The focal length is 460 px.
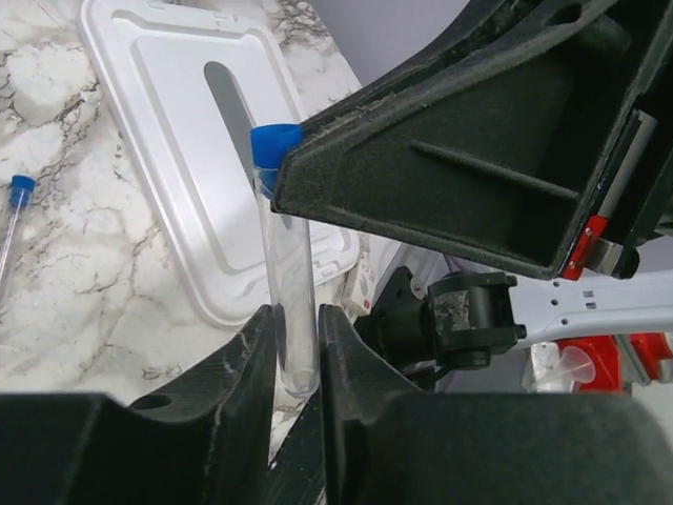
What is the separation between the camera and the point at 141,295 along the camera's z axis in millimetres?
326

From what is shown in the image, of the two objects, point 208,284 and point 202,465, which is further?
point 208,284

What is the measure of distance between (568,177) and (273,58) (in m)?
0.445

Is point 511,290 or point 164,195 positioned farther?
point 511,290

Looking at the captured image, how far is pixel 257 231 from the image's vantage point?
0.403 metres

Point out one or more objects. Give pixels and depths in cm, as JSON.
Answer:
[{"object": "blue cap", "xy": [274, 144], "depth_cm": 10.7}, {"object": "lid", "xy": [178, 126], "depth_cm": 37.3}]

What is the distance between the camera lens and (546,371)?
0.773 metres

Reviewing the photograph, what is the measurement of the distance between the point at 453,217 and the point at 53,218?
28.1cm

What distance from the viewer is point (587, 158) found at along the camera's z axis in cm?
11.8

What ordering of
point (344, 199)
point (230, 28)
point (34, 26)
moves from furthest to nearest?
point (230, 28), point (34, 26), point (344, 199)

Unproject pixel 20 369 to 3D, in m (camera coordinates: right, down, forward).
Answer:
(-0.187, 0.069, 0.260)

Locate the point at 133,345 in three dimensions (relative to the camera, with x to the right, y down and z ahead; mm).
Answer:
(-142, 65, 311)

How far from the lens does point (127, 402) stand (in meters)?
0.298

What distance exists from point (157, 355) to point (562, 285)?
34.2cm

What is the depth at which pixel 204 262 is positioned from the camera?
359 mm

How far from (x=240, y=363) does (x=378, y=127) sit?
0.198ft

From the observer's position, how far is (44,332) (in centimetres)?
27.4

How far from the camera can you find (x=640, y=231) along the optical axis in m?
0.125
